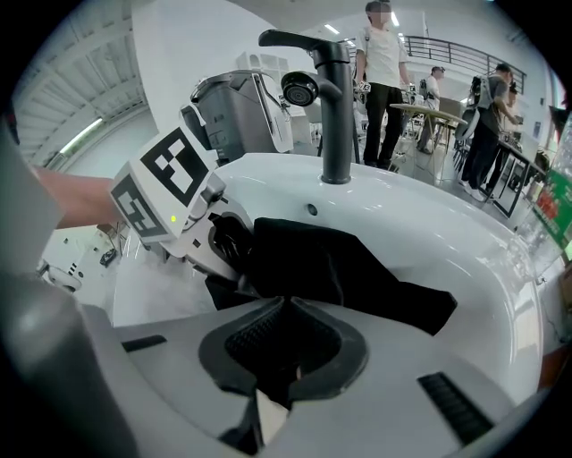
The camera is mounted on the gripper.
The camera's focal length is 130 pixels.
What's the 3D distance the spot at (222, 137) to the spot at (180, 249)?
46 in
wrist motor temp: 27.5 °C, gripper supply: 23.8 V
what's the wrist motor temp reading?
The wrist motor temp reads 27.5 °C.
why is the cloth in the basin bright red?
it's not red, it's black
What's the range from the camera to the spot at (346, 120)?
5 in
Depth-wise, the spot at (232, 171) or the faucet near (336, 107): which comes first?
the faucet near (336, 107)
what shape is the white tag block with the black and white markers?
roughly a cube
How far away from the viewer does the spot at (222, 137) sit?
35 in
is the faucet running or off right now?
off, no water visible
